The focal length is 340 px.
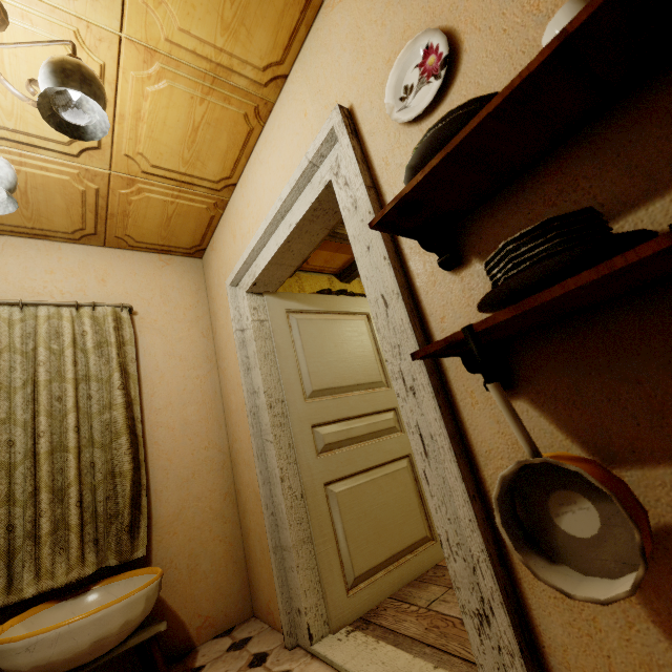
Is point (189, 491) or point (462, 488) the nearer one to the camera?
point (462, 488)

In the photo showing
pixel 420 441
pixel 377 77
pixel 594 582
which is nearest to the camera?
pixel 594 582

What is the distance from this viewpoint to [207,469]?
2.55m

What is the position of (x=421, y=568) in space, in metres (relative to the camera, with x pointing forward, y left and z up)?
(2.27, -0.58, -1.57)

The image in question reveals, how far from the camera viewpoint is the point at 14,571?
179cm

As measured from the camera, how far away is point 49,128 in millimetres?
1812

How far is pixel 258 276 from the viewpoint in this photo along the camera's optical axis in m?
2.21

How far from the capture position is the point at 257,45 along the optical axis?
66.4 inches

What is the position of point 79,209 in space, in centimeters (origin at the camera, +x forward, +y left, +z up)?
(235, 179, 88)

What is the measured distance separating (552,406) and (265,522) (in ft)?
5.98

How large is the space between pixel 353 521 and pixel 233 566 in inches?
39.9

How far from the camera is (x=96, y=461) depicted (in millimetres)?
2150

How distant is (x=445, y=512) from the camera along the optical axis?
1086 millimetres

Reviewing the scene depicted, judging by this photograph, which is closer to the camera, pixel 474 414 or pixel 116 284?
pixel 474 414

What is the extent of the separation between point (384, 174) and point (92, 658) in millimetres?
2441

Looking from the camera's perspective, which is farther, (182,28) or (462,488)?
(182,28)

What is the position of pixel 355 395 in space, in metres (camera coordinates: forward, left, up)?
(2.52, -0.15, -0.45)

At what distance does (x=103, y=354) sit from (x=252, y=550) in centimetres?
173

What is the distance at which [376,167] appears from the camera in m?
1.32

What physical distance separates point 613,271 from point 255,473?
2278 mm

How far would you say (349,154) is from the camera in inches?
53.6

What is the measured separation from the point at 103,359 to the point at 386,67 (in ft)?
7.89

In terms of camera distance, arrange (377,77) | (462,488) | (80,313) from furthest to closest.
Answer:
(80,313) → (377,77) → (462,488)
